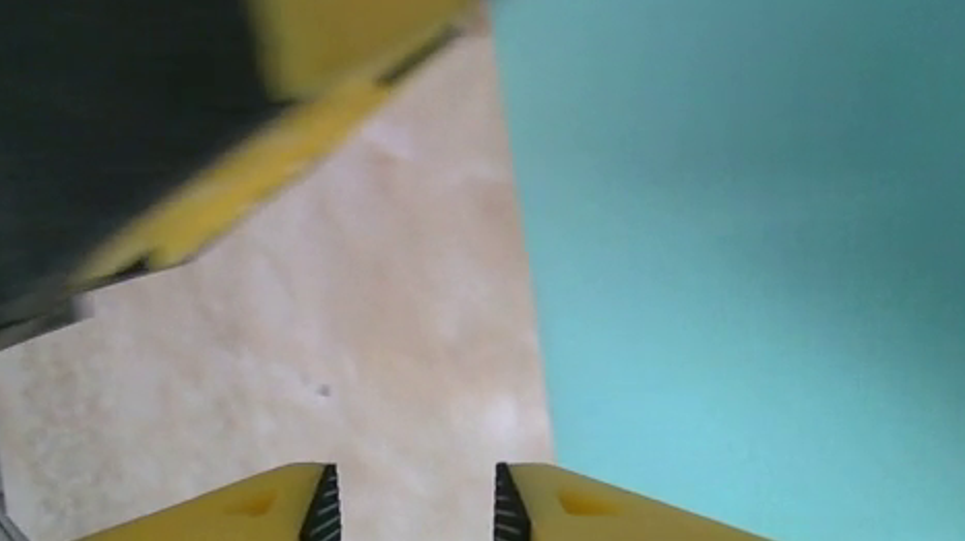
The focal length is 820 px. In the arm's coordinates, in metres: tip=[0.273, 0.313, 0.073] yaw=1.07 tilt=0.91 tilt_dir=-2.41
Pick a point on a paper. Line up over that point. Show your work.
Paper: pixel (786, 166)
Going straight down, the gripper lands at: (722, 361)
Gap right in the image ≈ 0.008 m
Gap up in the image ≈ 0.033 m
Image right, in the arm's axes = (cos(yaw), sin(yaw)) = (cos(1.07), sin(1.07)) = (0.480, 0.877)
Image up, in the arm's axes = (-sin(yaw), cos(yaw)) = (-0.877, 0.480)
Move = gap right · image right + gap up · image up = 0.008 · (0.480, 0.877) + 0.033 · (-0.877, 0.480) = (-0.025, 0.023) m
Target = tip + move = (0.273, 0.313) + (-0.025, 0.023) = (0.248, 0.336) m
Length of the move = √((-0.025)² + 0.023²) = 0.034 m
Lined up already (within 0.02 m)? 0.034 ≥ 0.02, so no
